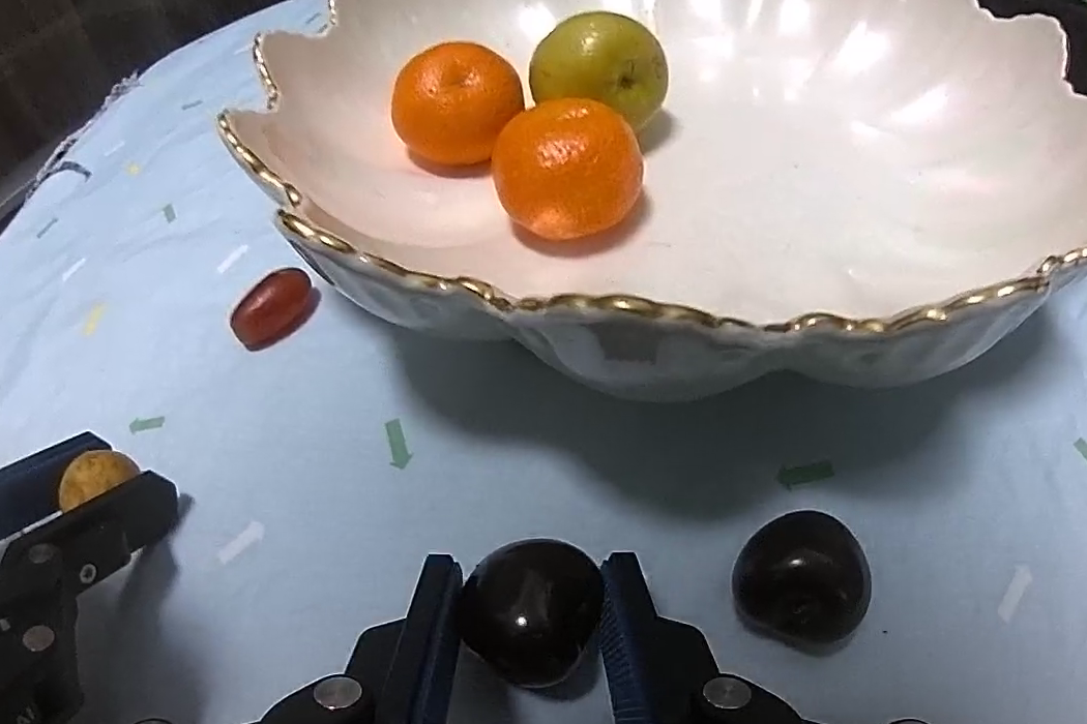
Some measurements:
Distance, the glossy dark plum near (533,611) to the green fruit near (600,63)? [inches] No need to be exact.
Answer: 6 inches
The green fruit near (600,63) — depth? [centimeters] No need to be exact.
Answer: 18 centimeters
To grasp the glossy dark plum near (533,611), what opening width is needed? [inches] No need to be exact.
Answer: 1 inch
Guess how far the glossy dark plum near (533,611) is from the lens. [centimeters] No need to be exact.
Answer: 11 centimeters
